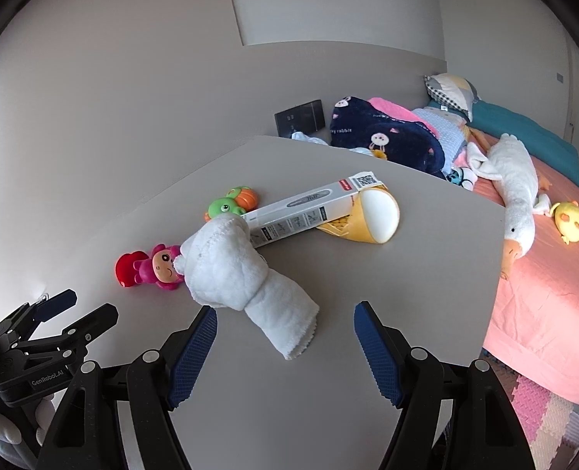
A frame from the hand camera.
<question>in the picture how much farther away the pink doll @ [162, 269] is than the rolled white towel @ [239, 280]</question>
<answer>about 4.9 cm</answer>
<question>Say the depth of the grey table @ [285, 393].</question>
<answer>about 13.3 cm</answer>
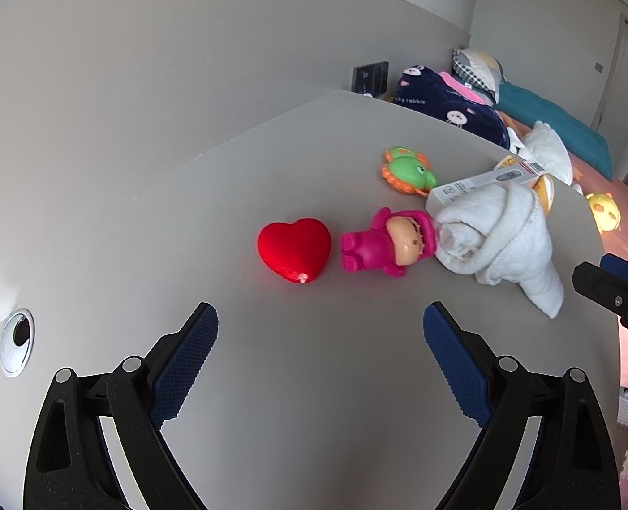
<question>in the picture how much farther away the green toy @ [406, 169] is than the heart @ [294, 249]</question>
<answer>about 5.7 cm</answer>
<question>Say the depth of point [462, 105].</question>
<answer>about 49.1 cm</answer>
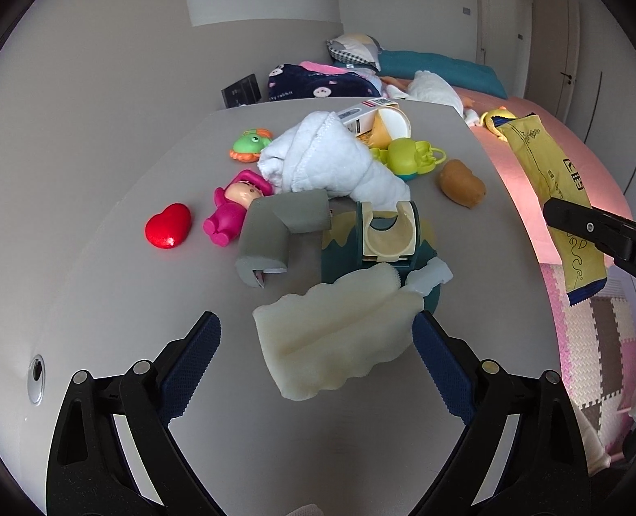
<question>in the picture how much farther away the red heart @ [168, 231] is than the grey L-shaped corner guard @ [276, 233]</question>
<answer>about 2.9 cm</answer>
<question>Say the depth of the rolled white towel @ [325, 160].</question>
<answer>about 16.3 cm</answer>
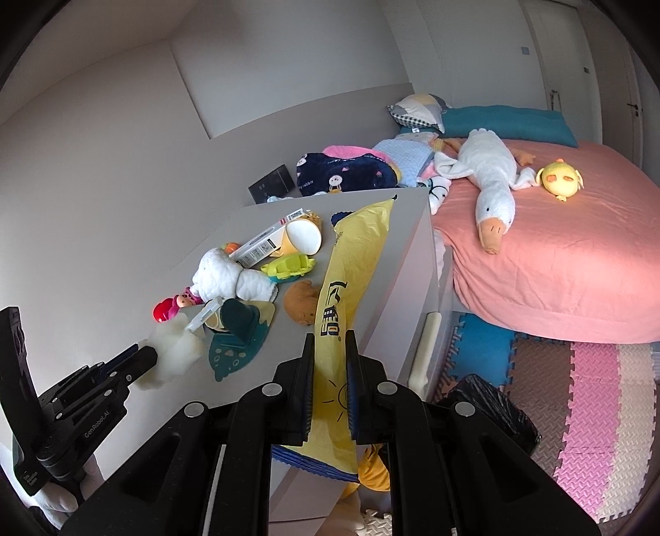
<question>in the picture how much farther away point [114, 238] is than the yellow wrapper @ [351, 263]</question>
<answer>about 24.4 cm</answer>
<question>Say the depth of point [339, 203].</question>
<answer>about 44.9 cm</answer>
